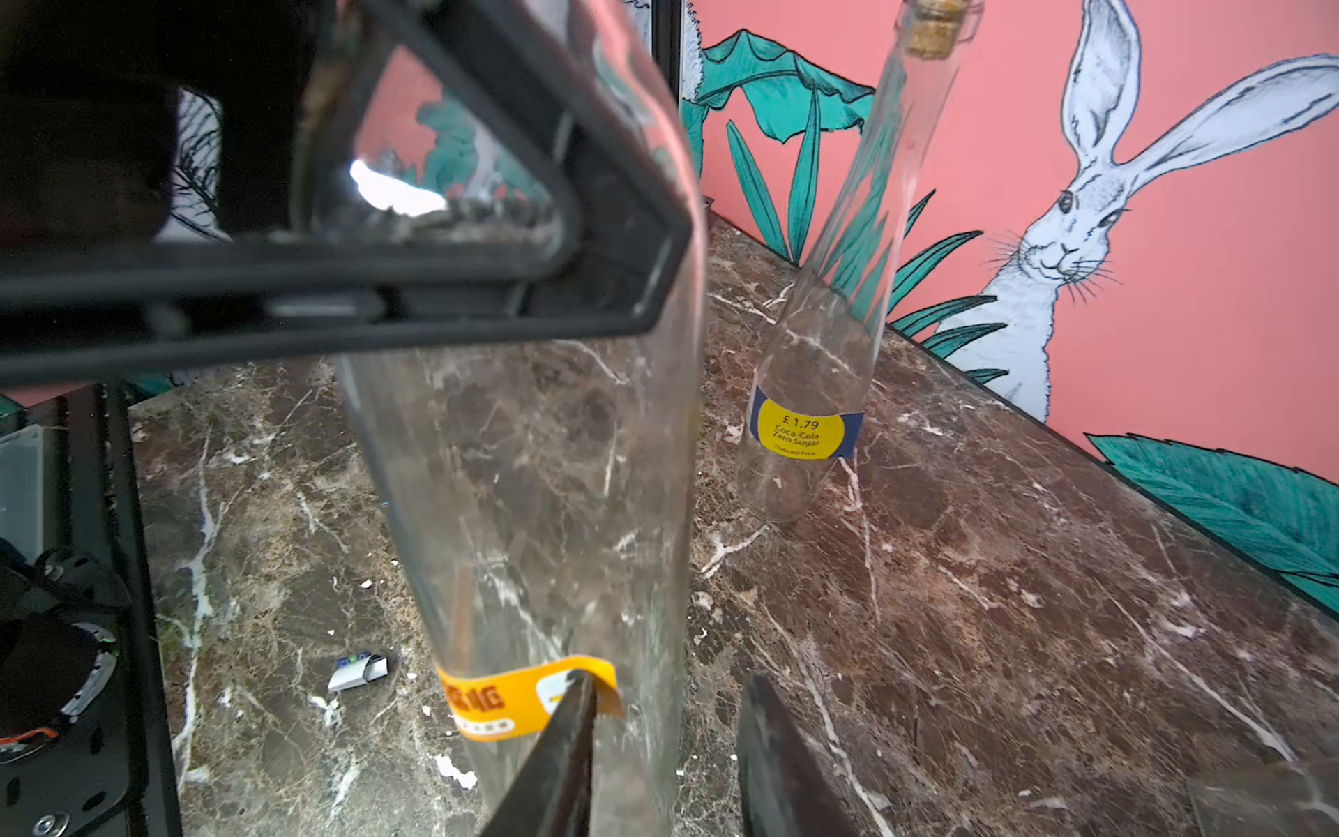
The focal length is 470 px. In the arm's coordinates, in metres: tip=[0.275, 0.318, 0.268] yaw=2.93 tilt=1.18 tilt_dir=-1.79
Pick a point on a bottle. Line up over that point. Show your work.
Bottle: at (816, 367)
Going straight down, the gripper lands at: (654, 814)
Offset right in the picture ≈ 0.091 m
Offset up in the picture ≈ 0.186 m
Picture right, in the arm's axes = (cos(yaw), sin(yaw)) = (cos(2.93), sin(2.93)) = (-0.978, 0.210)
Picture up, in the arm's axes = (-sin(yaw), cos(yaw)) = (-0.210, -0.978)
Move = offset right × picture right + offset up × picture up = 0.091 × (-0.978, 0.210) + 0.186 × (-0.210, -0.978) = (-0.128, -0.163) m
New position = tip + move = (0.275, 0.318) + (-0.128, -0.163) = (0.147, 0.155) m
Distance to move = √((-0.128)² + (-0.163)²) = 0.207 m
Lined up to begin with (within 0.02 m)? 0.207 ≥ 0.02, so no
